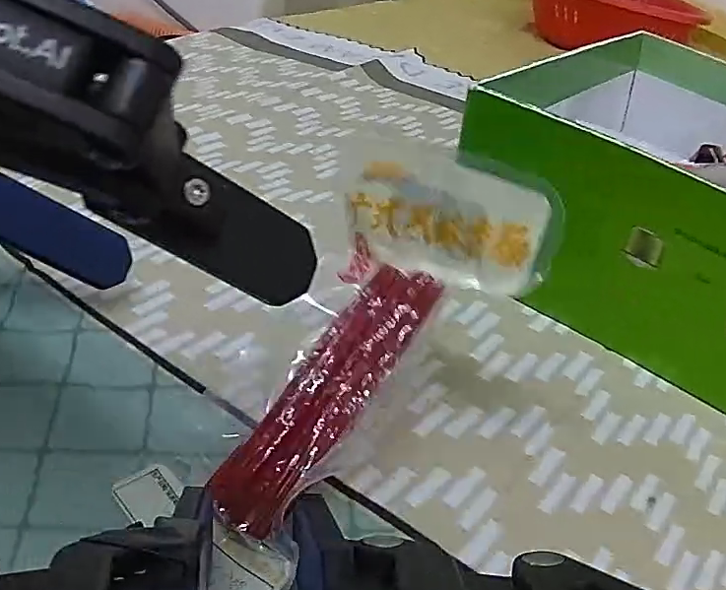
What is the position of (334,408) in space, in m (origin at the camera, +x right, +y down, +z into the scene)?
(-0.006, 0.023, 0.150)

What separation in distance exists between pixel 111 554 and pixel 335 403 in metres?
0.070

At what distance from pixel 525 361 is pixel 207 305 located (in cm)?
10.4

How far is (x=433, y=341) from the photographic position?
23.4cm

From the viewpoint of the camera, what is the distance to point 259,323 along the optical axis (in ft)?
0.760

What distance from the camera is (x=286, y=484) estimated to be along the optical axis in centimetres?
14.2

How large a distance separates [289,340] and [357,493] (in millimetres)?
62

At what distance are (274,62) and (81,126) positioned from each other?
40.0cm

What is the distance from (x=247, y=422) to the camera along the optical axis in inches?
7.64

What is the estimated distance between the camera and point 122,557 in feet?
0.286

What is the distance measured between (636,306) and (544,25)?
47.2cm

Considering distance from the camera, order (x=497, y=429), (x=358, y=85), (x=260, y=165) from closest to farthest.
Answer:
(x=497, y=429), (x=260, y=165), (x=358, y=85)

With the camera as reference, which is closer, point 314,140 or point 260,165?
point 260,165

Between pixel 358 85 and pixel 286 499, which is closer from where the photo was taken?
pixel 286 499

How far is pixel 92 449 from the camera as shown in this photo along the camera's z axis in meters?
0.178

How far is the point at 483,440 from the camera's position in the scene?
200 mm

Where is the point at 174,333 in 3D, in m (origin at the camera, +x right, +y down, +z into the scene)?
(-0.058, 0.012, 0.222)

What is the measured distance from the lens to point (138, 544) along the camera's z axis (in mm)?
93

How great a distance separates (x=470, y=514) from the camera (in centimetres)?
17.7

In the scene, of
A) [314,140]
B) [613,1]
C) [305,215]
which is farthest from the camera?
[613,1]

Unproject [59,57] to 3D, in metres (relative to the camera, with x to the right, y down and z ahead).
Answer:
(-0.039, -0.032, 0.088)

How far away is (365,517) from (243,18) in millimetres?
660
